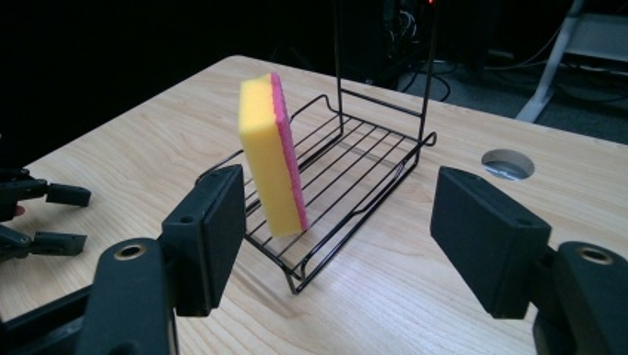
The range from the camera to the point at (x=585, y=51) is 1.24 m.
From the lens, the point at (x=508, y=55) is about 1.82 m away.
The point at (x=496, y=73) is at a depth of 1.75 m.
